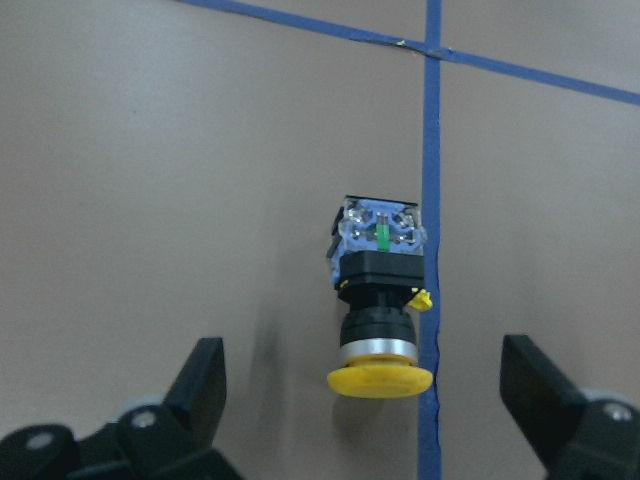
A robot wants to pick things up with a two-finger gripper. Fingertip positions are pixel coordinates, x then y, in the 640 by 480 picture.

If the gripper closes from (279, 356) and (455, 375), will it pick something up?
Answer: Yes

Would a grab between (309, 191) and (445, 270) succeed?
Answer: Yes

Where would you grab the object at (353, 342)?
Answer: [[298, 298], [444, 308]]

